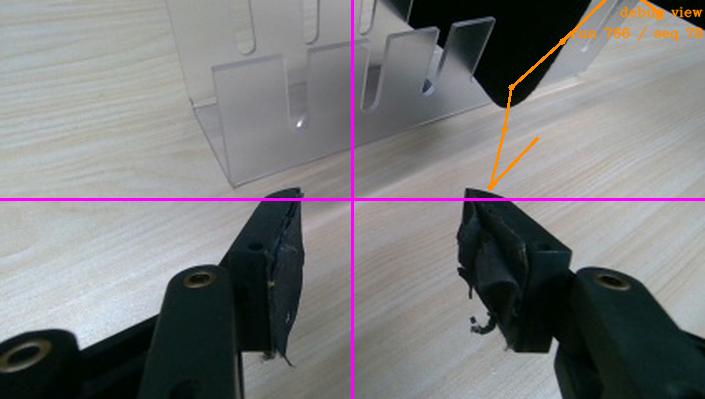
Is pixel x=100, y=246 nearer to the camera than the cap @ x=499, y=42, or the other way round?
pixel x=100, y=246
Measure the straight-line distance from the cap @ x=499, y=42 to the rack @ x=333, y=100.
3.7 inches
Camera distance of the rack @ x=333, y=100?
6.5 inches
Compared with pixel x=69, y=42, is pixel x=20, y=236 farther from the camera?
no
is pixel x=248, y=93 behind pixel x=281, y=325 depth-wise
yes
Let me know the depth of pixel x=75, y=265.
5.8 inches
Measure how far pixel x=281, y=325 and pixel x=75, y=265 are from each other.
4.7 inches
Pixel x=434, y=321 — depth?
6.1 inches
